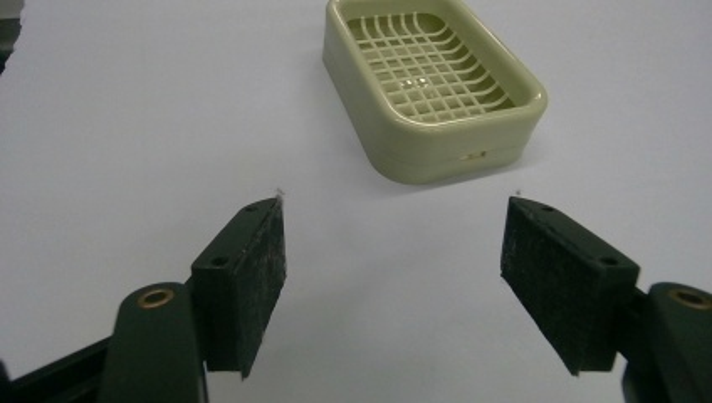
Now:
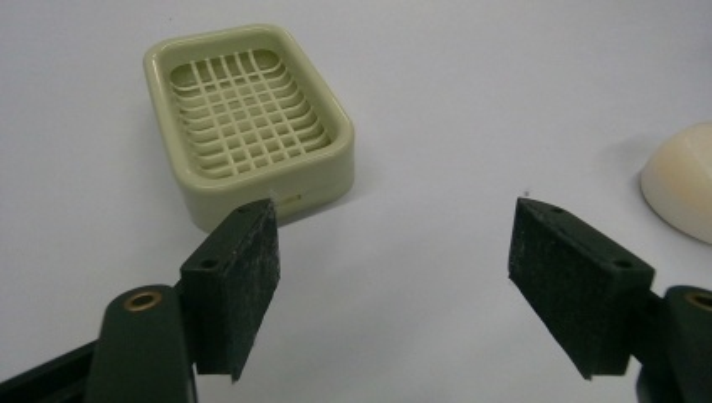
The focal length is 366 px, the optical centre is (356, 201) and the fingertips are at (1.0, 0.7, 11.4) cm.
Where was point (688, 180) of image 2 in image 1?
out of view
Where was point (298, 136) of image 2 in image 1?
[475, 97]
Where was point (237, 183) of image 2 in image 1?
[444, 128]
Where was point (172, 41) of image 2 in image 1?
out of view
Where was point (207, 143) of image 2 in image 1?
[390, 93]
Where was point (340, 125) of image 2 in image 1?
[530, 87]
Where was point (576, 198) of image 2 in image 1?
out of view
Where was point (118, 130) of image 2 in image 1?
[288, 74]
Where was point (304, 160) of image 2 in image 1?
[499, 116]
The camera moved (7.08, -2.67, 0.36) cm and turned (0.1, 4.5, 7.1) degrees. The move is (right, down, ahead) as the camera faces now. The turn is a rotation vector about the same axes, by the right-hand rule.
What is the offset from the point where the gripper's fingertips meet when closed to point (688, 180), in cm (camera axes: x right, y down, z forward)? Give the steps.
In image 1: out of view, so can't triangulate
Estimated depth ≈ 17.9 cm
Right of the camera ≈ 16.5 cm
Down from the camera ≈ -1.1 cm
From the fingertips = (right, down, depth) - fingertips = (16.5, -1.1, 17.9) - (1.0, 0.7, 11.4) = (15.5, -1.8, 6.5) cm
Between the fingers? no
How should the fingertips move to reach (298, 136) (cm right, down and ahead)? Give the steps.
In image 1: (475, 97)
Lens distortion: small
Corrected for the turn = (475, 97) rotated by (-0.1, -4.5, -7.1) degrees = (431, 88)
Disparity in x = 431 - 298 = 133 px
Pixels from centre = 431 - 356 = 75 px
Depth = (focal length · move right - pixels from centre · move ahead) / disparity = (366 · 7.08 - 75 · 0.36) / 133 = (2591.28 - 27) / 133 = 2564.28 / 133 = 19.3 cm
Right of the camera = (x - centre x) · depth / focal length = (298 - 356) · 19.3 / 366 = -3.1 cm
Down from the camera = (y - centre y) · depth / focal length = (136 - 201) · 19.3 / 366 = -3.4 cm
From the fingertips = (right, down, depth) - fingertips = (-3.1, -3.4, 19.3) - (1.0, 0.7, 11.4) = (-4.1, -4.1, 7.9) cm
Between the fingers? no
